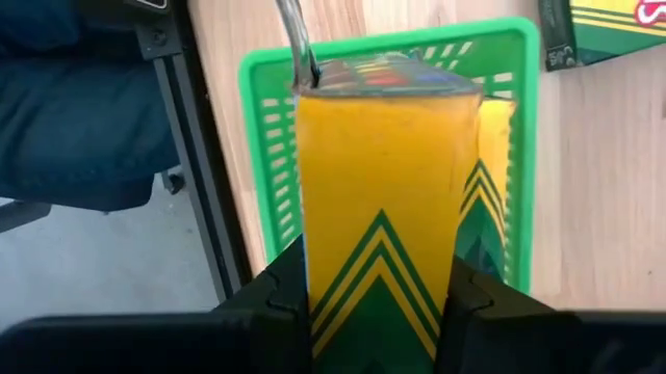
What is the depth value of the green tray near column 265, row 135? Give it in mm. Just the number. 157
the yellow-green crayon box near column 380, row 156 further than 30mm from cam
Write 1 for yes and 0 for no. 1
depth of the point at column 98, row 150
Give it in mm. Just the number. 449
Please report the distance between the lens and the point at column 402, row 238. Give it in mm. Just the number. 62
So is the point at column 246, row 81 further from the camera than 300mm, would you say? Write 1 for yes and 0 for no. 0
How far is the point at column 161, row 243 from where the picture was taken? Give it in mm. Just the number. 1060
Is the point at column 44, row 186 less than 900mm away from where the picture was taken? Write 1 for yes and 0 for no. 1
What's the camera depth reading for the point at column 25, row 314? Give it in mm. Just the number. 1215
